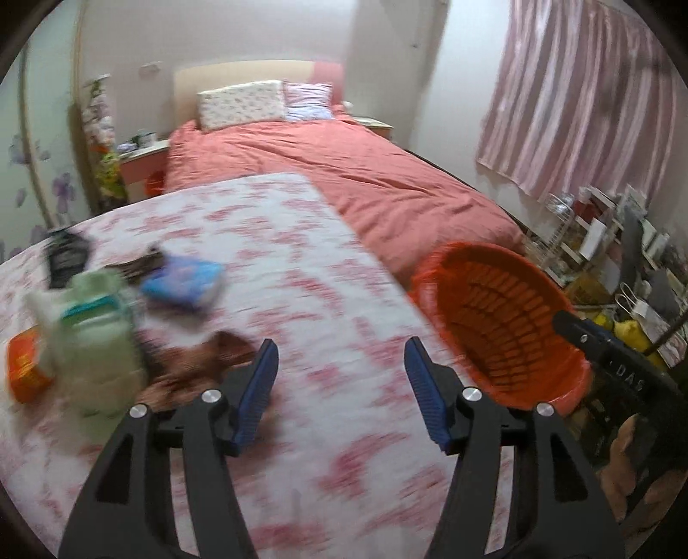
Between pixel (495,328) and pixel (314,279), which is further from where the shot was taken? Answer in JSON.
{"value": "pixel (495,328)"}
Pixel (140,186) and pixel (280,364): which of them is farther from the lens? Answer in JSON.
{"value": "pixel (140,186)"}
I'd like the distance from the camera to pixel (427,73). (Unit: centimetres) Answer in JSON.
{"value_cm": 226}
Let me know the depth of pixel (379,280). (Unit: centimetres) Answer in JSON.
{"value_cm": 27}
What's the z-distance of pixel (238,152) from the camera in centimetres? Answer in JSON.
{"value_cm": 123}
